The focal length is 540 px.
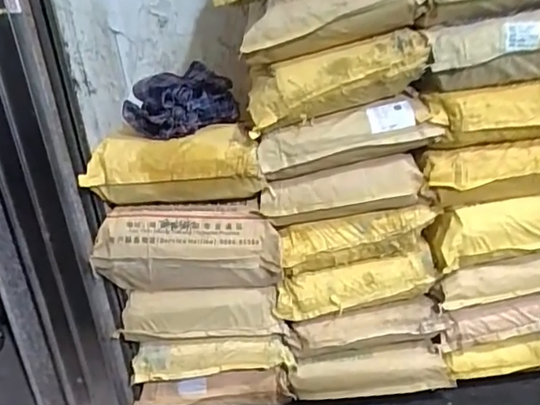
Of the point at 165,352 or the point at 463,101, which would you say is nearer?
the point at 463,101

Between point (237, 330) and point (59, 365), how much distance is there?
0.498m

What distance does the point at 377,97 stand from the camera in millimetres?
1247

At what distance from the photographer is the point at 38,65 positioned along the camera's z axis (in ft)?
3.735

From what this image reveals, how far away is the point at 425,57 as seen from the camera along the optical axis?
119.5cm

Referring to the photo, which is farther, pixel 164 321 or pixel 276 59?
pixel 164 321

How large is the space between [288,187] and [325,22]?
0.378 meters

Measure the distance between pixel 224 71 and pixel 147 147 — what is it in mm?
500

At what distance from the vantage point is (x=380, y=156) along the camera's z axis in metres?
1.288

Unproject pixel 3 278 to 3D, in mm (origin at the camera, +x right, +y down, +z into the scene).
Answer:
(-677, 193, 1367)

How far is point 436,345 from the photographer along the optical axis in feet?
4.473

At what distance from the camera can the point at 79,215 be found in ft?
4.225

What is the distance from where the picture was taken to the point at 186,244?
1.305 m

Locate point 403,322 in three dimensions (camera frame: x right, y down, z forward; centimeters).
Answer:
(33.5, 30.2, 135.2)

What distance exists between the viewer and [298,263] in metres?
1.337

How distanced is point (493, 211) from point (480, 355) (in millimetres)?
375

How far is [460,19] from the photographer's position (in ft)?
3.977

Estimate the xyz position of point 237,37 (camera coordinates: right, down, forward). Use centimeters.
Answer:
(-9.3, -47.7, 155.5)

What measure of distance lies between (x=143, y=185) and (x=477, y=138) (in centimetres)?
78.3

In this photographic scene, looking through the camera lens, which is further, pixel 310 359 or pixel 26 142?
pixel 310 359

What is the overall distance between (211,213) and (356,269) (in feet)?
1.270
